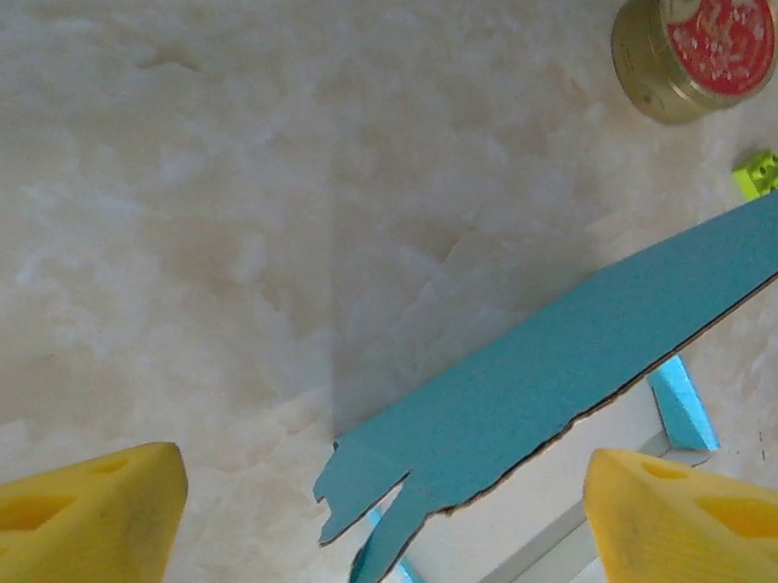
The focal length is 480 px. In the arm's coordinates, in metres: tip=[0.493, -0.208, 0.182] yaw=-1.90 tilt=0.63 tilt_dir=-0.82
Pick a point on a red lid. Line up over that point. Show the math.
Red lid: at (693, 49)
Going straight down, the gripper lands at: (283, 390)
Gap right in the picture ≈ 0.233 m
Gap up in the picture ≈ 0.201 m
Picture right, in the arm's axes = (cos(yaw), sin(yaw)) = (cos(-1.90), sin(-1.90)) = (-0.323, -0.946)
Picture up, in the arm's axes = (-sin(yaw), cos(yaw)) = (0.946, -0.323)
Move = gap right × picture right + gap up × picture up = 0.233 × (-0.323, -0.946) + 0.201 × (0.946, -0.323) = (0.115, -0.285) m
Goal = tip + move = (0.493, -0.208) + (0.115, -0.285) = (0.608, -0.493) m
Length of the move = √(0.115² + (-0.285)²) = 0.307 m
Already lined up (within 0.02 m)? 0.307 ≥ 0.02, so no
